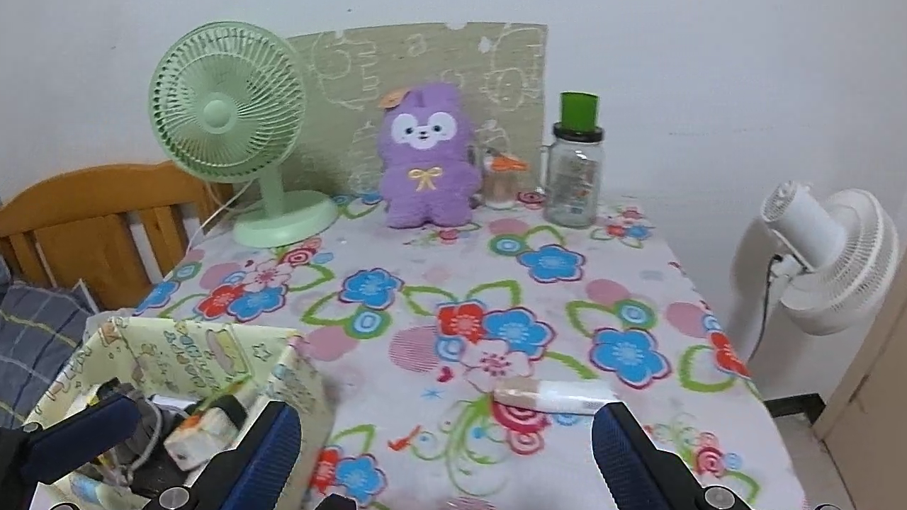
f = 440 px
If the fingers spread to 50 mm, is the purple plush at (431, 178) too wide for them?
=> Yes
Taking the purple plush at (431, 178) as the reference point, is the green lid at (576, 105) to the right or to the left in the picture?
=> Right
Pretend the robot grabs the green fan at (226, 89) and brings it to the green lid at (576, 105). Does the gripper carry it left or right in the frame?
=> Right
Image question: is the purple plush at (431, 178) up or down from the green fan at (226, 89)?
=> Down
